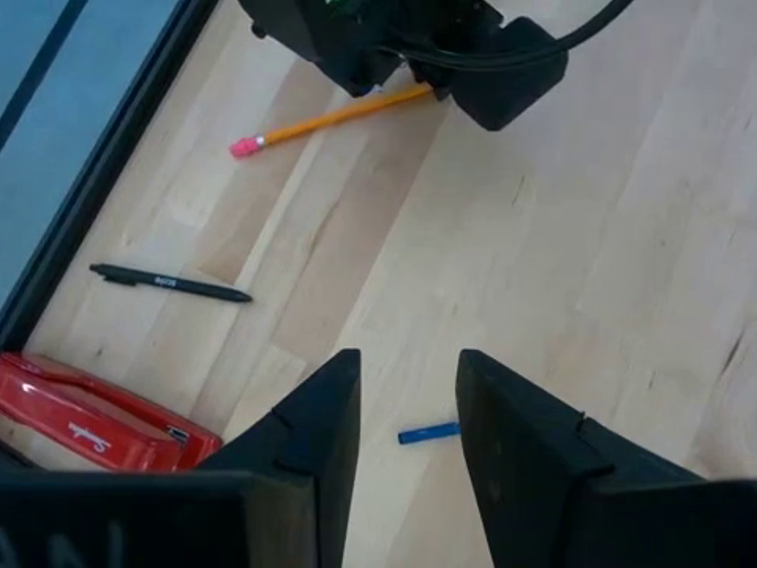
Which side edge of the image does the orange-yellow pencil near 250,146 manage to be nearer to than the small blue stick near 443,431, left or right?

left

If you cut out the small blue stick near 443,431 and the black pen near 116,274 and pasted them in a row reversing their left-to-right order, which would be leftmost, the small blue stick near 443,431 or the black pen near 116,274?

the small blue stick

To wedge a folded napkin into the gap between the orange-yellow pencil near 250,146 and the black pen near 116,274, which side of the black pen near 116,274 should it go against, from the camera's view: right or left?

right

Pushing a blind up over this picture from the bottom, which disappears first: the orange-yellow pencil near 250,146 or the black pen near 116,274?

the black pen

